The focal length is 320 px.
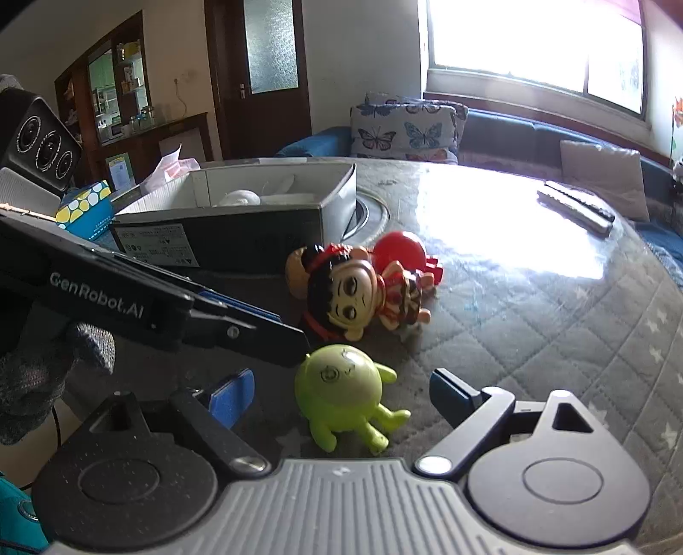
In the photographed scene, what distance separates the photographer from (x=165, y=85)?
201.7cm

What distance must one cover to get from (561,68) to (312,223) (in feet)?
9.466

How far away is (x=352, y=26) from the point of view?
1495 millimetres

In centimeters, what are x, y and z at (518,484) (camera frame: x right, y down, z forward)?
(3.1, 3.4, 4.3)

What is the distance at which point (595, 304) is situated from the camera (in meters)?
0.238

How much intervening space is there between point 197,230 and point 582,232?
1.630 ft

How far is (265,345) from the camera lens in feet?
0.432

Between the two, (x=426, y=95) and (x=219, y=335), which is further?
(x=426, y=95)

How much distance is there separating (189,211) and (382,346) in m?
0.221

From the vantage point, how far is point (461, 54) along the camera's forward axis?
188.2cm

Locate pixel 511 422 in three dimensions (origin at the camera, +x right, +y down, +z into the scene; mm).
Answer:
(47, 35, 74)

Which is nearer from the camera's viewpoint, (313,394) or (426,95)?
(313,394)

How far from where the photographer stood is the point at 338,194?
0.993 ft

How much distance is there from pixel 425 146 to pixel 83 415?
5.606 feet

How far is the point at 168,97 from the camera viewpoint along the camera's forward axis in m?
2.091

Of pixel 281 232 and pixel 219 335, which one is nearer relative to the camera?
pixel 219 335

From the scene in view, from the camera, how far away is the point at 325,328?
21.9cm

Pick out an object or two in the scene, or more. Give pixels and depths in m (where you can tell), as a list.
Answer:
- red round toy (398, 251): 0.256 m
- open box (272, 200)
- tissue box (86, 208): 0.415 m
- red dress (393, 293): 0.219 m
